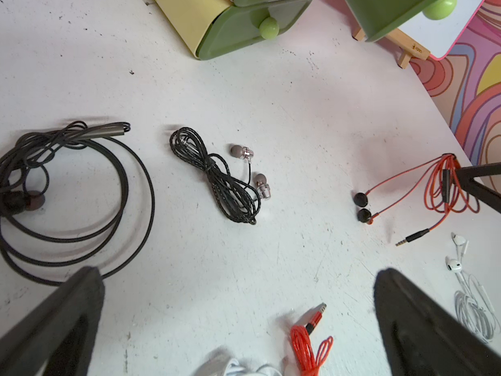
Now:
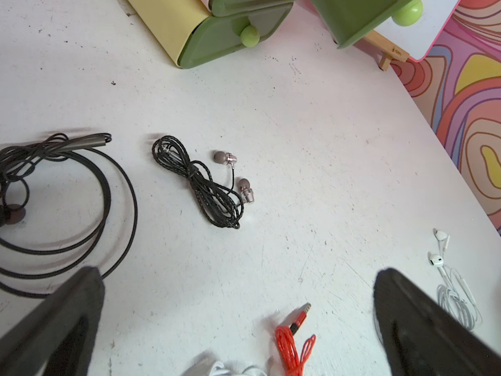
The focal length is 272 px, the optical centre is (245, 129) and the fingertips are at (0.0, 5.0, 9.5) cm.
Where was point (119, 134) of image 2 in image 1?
[137, 124]
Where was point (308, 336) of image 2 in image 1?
[325, 338]
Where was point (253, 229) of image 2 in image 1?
[269, 226]
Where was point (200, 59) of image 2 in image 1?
[218, 50]
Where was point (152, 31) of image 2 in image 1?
[171, 21]
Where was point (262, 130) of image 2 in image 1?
[278, 125]
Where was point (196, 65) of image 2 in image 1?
[214, 57]
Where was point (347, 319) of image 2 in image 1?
[363, 321]
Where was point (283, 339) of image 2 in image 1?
[299, 339]
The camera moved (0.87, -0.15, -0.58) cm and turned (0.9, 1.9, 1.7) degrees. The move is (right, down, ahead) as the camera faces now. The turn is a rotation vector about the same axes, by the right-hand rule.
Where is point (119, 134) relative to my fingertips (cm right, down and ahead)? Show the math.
Same point in image 1: (137, 124)
Lens distortion: small
Corrected for the turn = (137, 124) rotated by (-0.9, -1.9, -1.7) degrees = (126, 132)
Parallax in x = 126 − 119 = 7 px, too small to triangulate
Estimated depth ≈ 23.0 cm
Right of the camera = (x − centre x) × depth ÷ focal length = (119 − 245) × 23.0 ÷ 272 = -10.7 cm
Down from the camera = (y − centre y) × depth ÷ focal length = (134 − 129) × 23.0 ÷ 272 = 0.4 cm
Offset = (right, down, depth) − fingertips = (-10.7, 0.4, 23.0) − (0.0, 5.0, 9.5) = (-10.7, -4.6, 13.5) cm
Is that point where the fingertips would close? no
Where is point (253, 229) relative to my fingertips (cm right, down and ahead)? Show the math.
Same point in image 1: (269, 226)
Lens distortion: small
Corrected for the turn = (269, 226) rotated by (-0.9, -1.9, -1.7) degrees = (263, 230)
Parallax in x = 263 − 253 = 10 px
Pixels from centre = 263 − 245 = 18 px
Depth = (focal length × move right − pixels from centre × move ahead) ÷ parallax = (272 × 0.87 − 18 × (-0.58)) ÷ 10 = (236.64 − (-10.44)) ÷ 10 = 247.08 ÷ 10 = 24.7 cm
Right of the camera ≈ 0.8 cm
Down from the camera ≈ 8.5 cm
Offset = (right, down, depth) − fingertips = (0.8, 8.5, 24.7) − (0.0, 5.0, 9.5) = (0.8, 3.5, 15.2) cm
Is that point where the fingertips would close? no
